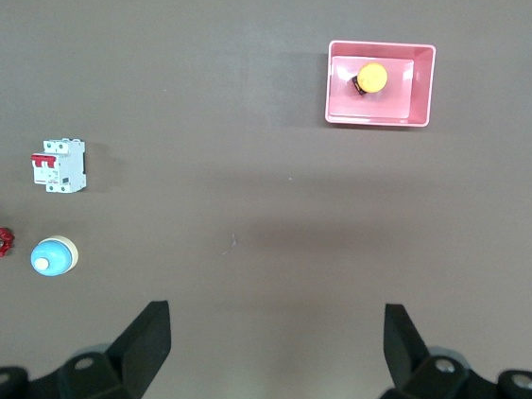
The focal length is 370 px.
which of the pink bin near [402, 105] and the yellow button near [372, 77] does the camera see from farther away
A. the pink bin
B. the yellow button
A.
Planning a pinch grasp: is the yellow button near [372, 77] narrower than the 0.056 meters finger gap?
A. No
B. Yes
B.
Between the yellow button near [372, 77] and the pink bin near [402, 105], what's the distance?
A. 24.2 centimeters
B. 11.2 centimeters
B.
